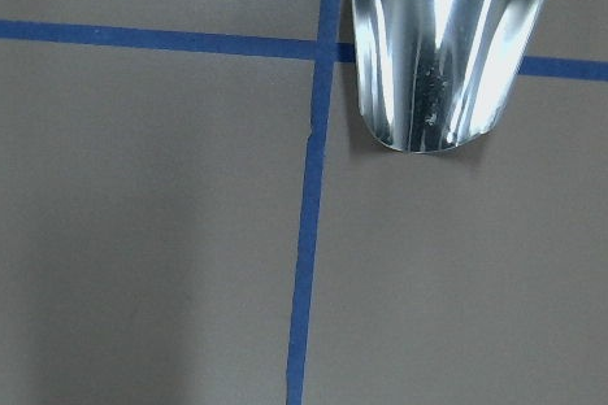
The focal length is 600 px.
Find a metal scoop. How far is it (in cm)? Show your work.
Position in the image: (442, 35)
Endpoints: (357, 61), (520, 61)
Span in pixels = 520 - 357 = 163 px
Real span ≈ 7.7 cm
Distance from the camera = focal length * real span / span in pixels = 600 * 7.7 / 163 = 28.3 cm
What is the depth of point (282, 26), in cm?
32.0
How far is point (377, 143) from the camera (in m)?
0.322
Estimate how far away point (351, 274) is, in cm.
32.7
